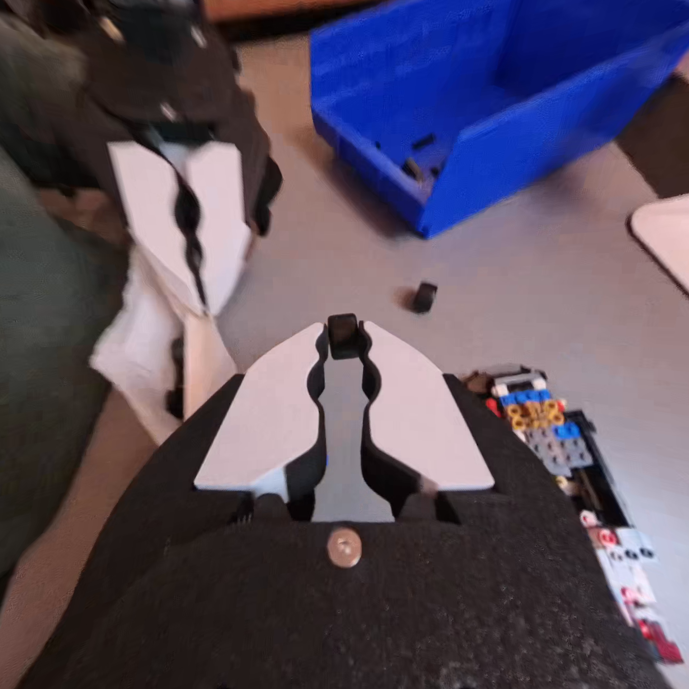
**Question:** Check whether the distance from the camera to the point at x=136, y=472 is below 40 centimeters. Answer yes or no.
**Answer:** Yes.

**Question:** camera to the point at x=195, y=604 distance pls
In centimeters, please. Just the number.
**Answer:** 4.3

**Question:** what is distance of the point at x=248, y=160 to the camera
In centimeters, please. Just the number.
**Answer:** 16.1

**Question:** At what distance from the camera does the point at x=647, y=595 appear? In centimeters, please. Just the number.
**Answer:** 15.0

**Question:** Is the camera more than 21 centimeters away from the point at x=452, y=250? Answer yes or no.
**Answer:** Yes.

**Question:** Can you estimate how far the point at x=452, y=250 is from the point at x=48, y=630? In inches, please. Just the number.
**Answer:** 16.3

